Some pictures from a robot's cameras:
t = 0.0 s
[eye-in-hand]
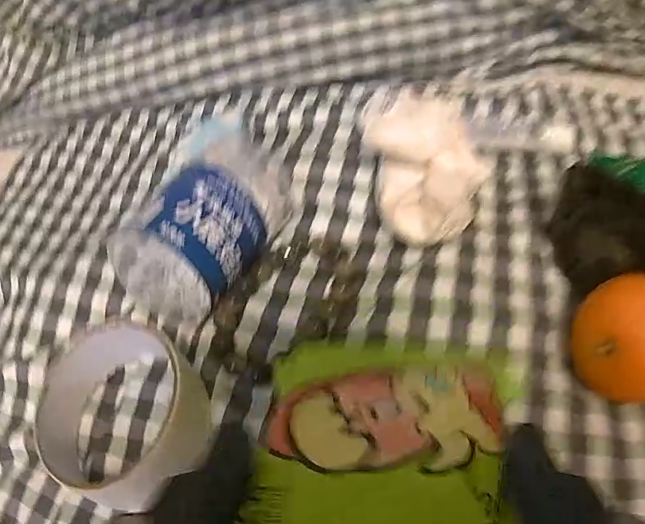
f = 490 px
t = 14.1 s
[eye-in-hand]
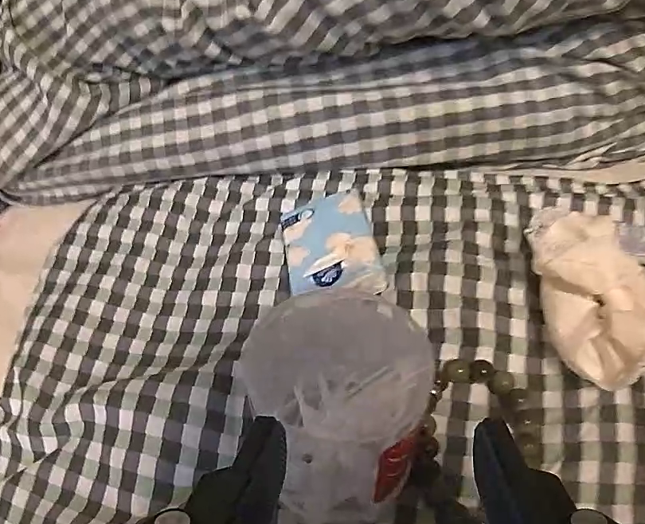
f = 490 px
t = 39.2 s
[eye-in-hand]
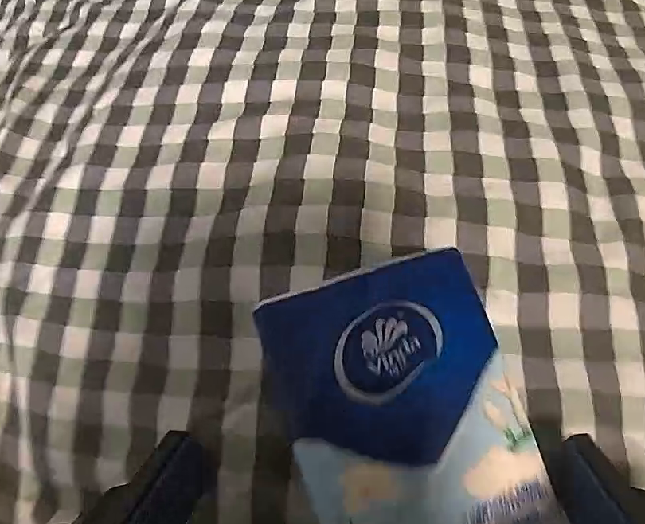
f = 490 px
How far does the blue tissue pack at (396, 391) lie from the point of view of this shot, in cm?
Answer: 10.1 centimetres
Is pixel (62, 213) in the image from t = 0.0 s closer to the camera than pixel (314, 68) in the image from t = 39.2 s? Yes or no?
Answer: no
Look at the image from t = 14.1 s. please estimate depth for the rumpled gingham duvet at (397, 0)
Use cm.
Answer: 25.6 centimetres
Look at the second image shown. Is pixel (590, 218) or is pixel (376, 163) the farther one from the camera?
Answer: pixel (376, 163)
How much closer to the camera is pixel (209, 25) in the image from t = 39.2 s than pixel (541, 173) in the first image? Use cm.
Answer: 7.7 centimetres
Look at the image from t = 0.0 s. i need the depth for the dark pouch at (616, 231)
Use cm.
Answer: 20.0 centimetres
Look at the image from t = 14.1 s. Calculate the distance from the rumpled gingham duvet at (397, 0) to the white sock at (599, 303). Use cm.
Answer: 20.3 centimetres
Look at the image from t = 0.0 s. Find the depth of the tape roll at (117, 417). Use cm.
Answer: 21.6 centimetres
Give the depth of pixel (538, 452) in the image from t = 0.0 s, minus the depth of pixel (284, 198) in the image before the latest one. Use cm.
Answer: -26.2 centimetres
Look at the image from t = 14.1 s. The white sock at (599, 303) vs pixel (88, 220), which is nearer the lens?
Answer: the white sock at (599, 303)
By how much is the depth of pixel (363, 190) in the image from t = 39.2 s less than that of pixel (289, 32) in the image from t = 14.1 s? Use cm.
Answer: 13.2 centimetres
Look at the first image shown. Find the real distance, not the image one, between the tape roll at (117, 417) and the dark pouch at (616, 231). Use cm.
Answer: 25.4 centimetres
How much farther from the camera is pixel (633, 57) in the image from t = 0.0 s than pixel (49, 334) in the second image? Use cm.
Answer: 6.5 centimetres
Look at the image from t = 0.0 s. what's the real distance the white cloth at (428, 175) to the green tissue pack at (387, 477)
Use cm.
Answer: 18.6 centimetres
